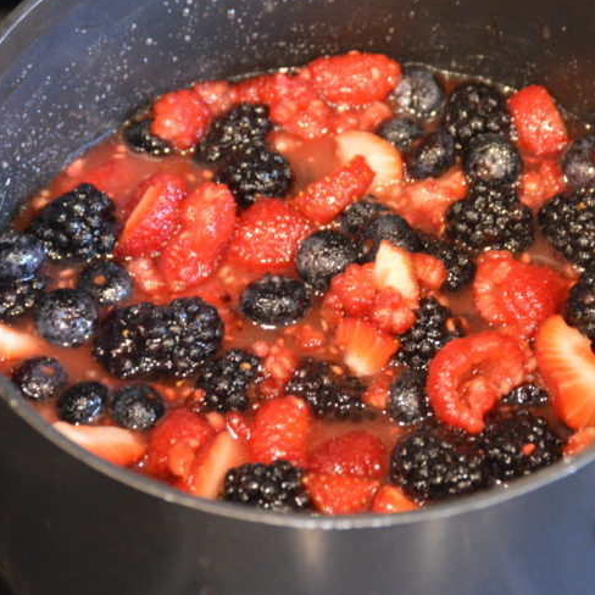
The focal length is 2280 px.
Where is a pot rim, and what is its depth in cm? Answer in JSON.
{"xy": [354, 522], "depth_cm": 43.5}
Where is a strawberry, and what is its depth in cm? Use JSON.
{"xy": [577, 377], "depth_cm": 52.5}
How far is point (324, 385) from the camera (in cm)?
53.4
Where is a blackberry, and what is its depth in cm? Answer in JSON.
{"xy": [159, 338], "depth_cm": 53.8}
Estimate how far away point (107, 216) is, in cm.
57.4
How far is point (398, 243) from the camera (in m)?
0.562
